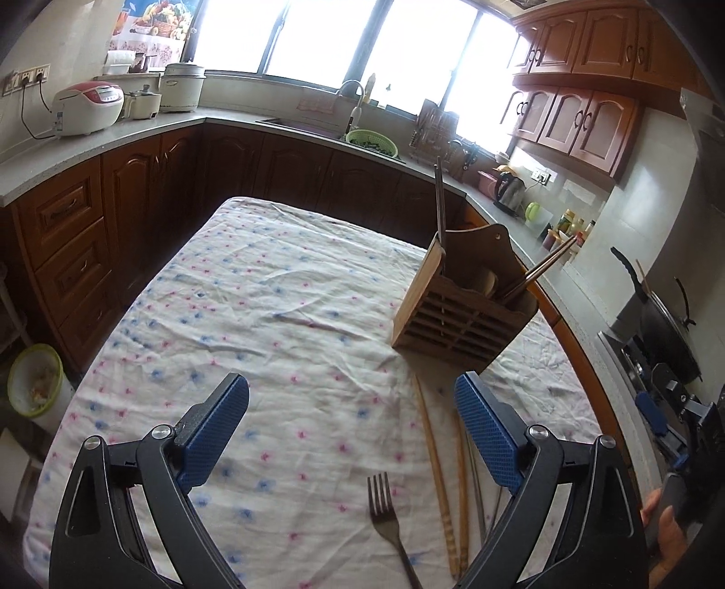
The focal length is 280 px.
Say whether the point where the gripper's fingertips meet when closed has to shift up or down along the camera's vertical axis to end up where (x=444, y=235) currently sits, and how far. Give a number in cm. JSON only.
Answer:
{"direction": "up", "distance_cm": 10.7}

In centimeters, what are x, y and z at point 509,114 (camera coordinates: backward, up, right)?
(-134.4, 122.7, 108.1)

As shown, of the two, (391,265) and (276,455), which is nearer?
(276,455)

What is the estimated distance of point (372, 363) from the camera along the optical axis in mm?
317

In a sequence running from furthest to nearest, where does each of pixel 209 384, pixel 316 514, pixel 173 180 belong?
pixel 173 180 → pixel 209 384 → pixel 316 514

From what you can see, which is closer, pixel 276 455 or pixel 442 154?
pixel 276 455

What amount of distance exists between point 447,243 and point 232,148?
1.31 m

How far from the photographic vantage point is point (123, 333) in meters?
0.23

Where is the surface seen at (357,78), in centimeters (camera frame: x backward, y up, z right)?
(-151.4, 152.6, 6.3)

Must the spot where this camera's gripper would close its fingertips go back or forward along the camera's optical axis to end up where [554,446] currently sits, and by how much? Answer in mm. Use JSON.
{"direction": "back", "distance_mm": 73}

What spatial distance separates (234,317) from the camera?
0.30m

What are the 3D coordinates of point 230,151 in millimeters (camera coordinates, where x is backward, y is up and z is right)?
(-1192, 743, -598)

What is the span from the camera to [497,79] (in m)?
1.39

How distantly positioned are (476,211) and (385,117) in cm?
90.9

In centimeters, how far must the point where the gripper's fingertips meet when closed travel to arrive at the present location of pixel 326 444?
13.6

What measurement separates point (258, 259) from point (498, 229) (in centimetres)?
33.2

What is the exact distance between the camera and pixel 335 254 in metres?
0.47

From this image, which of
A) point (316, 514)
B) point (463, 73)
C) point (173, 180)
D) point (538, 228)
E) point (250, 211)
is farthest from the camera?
point (463, 73)

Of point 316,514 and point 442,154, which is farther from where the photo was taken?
point 442,154

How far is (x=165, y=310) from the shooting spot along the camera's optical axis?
271 millimetres

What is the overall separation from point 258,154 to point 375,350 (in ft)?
4.16

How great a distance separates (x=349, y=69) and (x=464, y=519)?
2.21m

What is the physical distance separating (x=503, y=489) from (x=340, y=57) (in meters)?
2.27

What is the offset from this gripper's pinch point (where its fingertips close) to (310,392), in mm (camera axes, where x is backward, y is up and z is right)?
(-132, -58, -38)

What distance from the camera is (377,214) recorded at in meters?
1.41

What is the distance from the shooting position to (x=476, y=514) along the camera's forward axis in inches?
7.70

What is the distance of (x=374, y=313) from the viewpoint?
1.274 feet
